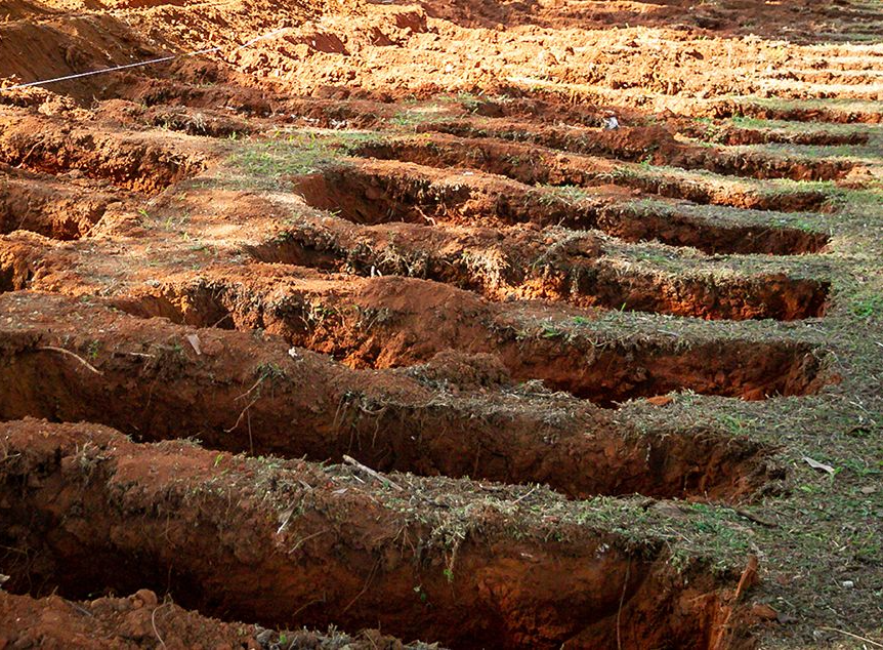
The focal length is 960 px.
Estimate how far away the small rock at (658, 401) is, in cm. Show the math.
Endpoints: (646, 401), (674, 399)
True span: about 14.8 cm
Span in the image = sqrt((674 - 646)^2 + (401 - 399)^2) = 28 px
Depth = focal length * true span / span in the image = 960 * 14.8 / 28 = 507.4 cm
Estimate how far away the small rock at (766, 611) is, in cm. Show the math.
Endpoints: (751, 610), (778, 615)
True span: about 10.1 cm
Span in the image = sqrt((778 - 751)^2 + (615 - 610)^2) = 27 px
Depth = focal length * true span / span in the image = 960 * 10.1 / 27 = 359.1 cm
